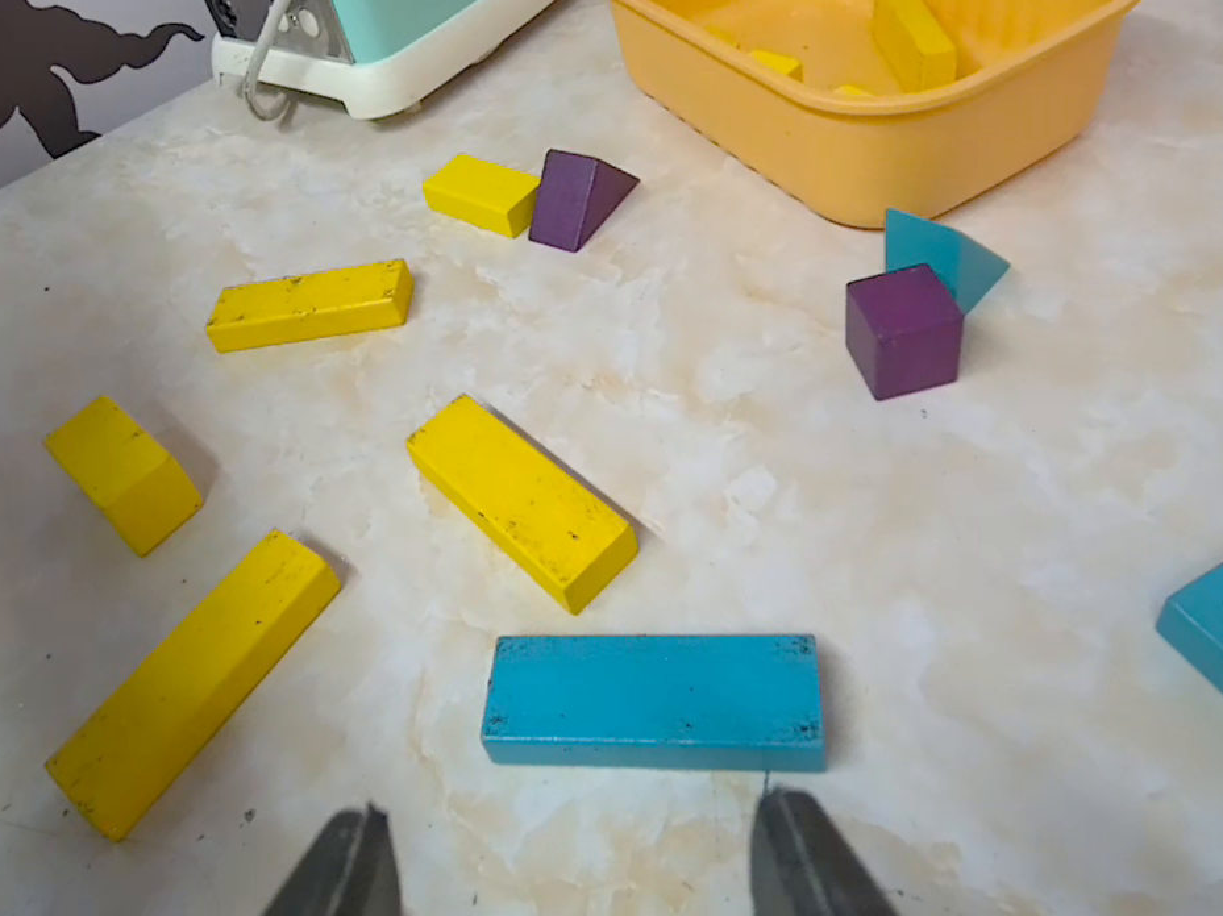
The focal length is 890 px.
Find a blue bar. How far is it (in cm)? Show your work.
Location: (650, 699)
Opposite edges: (484, 705), (823, 703)
Span in the image = √((823 - 484)² + (705 - 703)²) = 339 px
Actual span ≈ 9.1 cm
Distance = focal length × actual span / span in the image = 890 × 9.1 / 339 = 23.9 cm
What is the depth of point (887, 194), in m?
0.353
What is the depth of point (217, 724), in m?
0.272
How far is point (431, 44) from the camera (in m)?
0.517
